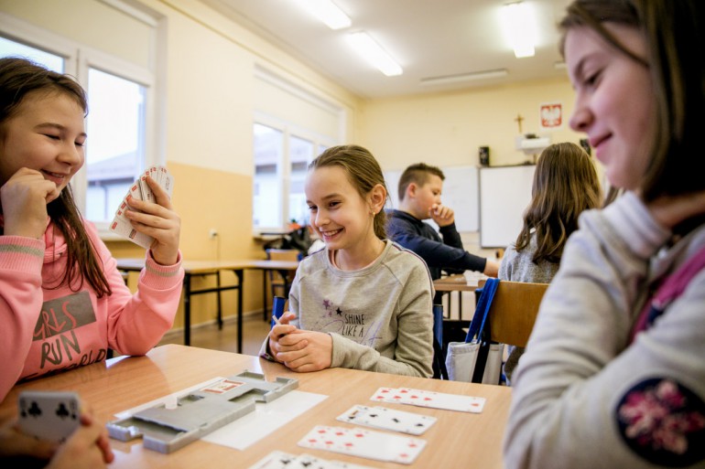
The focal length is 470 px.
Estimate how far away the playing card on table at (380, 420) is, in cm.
70.0
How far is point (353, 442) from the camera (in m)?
0.621
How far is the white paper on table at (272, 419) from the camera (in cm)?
70.1
